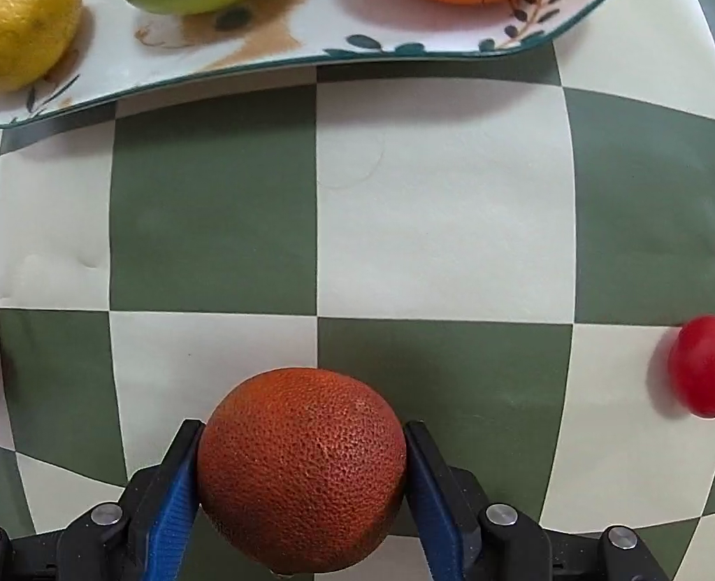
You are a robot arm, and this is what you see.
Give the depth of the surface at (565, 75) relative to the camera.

Looks like 11.6 centimeters.

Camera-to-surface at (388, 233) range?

Its depth is about 12.6 centimeters.

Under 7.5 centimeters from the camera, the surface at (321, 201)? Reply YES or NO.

NO

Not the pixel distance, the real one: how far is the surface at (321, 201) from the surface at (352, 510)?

I get 8.7 centimeters.

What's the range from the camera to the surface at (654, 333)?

Looks like 11.6 centimeters.

